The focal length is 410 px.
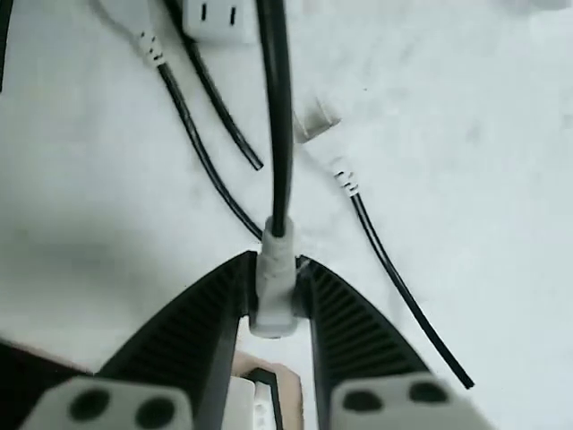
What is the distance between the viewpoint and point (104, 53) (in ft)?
0.632

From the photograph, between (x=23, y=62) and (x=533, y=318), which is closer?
(x=23, y=62)

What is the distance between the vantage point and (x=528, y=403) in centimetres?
26.9

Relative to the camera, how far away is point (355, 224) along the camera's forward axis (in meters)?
0.224

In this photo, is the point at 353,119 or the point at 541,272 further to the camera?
the point at 541,272

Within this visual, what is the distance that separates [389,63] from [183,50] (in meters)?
0.098

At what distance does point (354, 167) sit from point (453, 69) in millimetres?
66

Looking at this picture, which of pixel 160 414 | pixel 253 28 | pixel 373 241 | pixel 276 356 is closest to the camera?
pixel 160 414

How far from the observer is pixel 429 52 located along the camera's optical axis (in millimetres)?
193

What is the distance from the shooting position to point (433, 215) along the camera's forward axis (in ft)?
0.729

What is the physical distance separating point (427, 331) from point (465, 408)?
173 mm

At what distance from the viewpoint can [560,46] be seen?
19.3 cm

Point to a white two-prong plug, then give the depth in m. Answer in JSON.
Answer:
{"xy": [273, 304], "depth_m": 0.125}

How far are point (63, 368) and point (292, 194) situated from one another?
18.0 centimetres

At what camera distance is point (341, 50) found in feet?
0.633

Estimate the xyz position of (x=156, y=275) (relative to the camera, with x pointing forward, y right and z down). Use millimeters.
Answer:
(233, -72, 37)

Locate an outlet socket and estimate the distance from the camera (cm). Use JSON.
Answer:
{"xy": [216, 18], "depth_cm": 17.1}

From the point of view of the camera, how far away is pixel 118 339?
0.813 feet

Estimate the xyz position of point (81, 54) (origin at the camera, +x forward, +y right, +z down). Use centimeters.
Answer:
(19.3, -9.4, -7.4)
